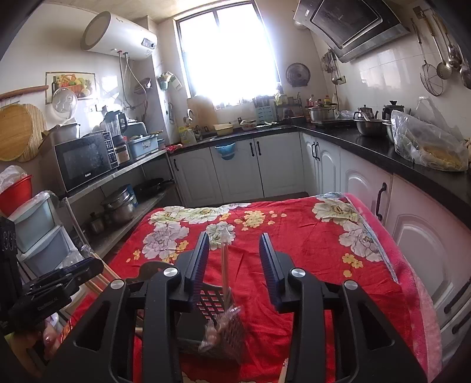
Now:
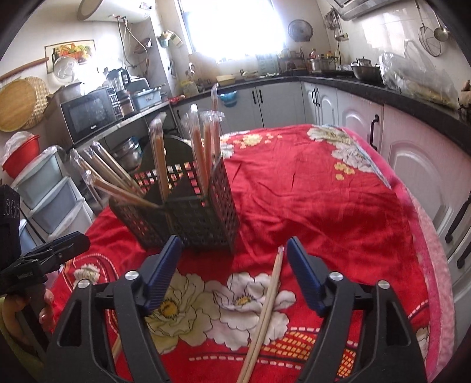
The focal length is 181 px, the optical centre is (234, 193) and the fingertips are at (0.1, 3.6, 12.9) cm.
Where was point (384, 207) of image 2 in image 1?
[389, 308]
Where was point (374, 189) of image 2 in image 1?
[381, 287]
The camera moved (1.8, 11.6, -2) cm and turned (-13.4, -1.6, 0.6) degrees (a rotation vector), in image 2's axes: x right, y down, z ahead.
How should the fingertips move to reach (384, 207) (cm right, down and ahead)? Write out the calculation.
Match in image 1: (389, 308)
Lens distortion: too large to triangulate
Depth ~ 20.9 cm
Right of the camera ~ 23.4 cm
Down from the camera ~ 2.2 cm
Offset = (right, down, depth) - fingertips = (23.4, 2.2, 20.9) - (0.1, 3.6, 12.9) = (23.3, -1.4, 8.0) cm
Would the fingertips close on that exact spot? no
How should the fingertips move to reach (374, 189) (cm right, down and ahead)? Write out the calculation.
Match in image 1: (381, 287)
Lens distortion: too large to triangulate
Depth ~ 24.0 cm
Right of the camera ~ 23.9 cm
Down from the camera ~ -0.8 cm
Offset = (right, down, depth) - fingertips = (23.9, -0.8, 24.0) - (0.1, 3.6, 12.9) = (23.8, -4.4, 11.1) cm
Would the fingertips close on that exact spot? no
